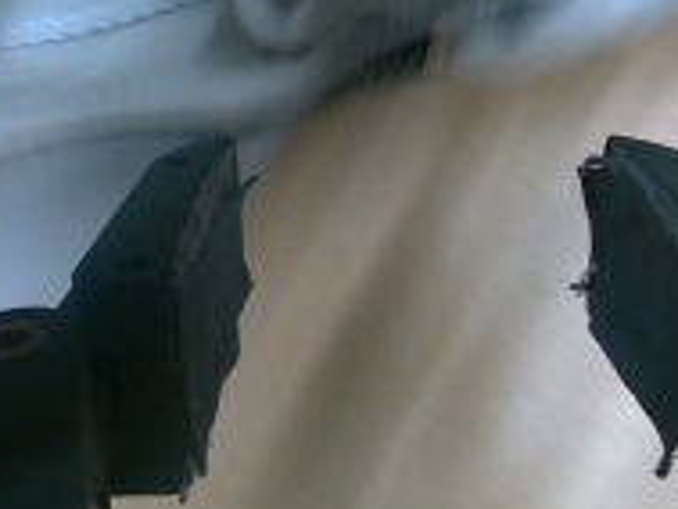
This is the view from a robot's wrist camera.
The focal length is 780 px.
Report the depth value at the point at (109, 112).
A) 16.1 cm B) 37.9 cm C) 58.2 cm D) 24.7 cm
A

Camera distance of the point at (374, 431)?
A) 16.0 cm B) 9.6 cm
A

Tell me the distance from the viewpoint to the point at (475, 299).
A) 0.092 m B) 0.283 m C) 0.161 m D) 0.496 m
C

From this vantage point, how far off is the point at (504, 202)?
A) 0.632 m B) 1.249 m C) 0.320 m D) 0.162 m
D

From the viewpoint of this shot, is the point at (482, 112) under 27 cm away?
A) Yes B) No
A

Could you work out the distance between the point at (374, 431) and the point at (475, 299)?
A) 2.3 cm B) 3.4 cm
B

